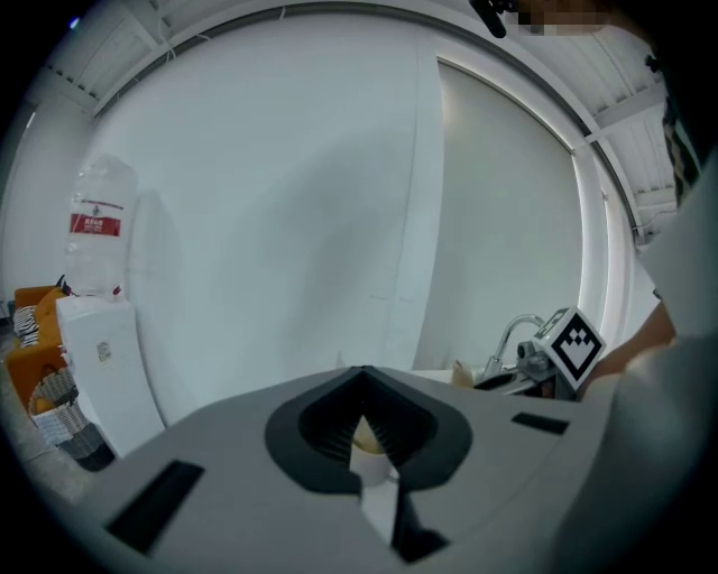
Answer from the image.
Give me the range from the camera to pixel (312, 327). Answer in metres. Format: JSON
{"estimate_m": 0.407}
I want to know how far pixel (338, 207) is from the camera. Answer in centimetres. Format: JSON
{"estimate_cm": 38.9}
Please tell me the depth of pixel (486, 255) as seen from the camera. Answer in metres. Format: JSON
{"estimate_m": 0.584}
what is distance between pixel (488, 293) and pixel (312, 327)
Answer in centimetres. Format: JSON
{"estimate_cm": 67.5}
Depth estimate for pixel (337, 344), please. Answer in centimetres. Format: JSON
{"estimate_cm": 41.4}
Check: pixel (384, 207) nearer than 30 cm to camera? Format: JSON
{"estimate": false}
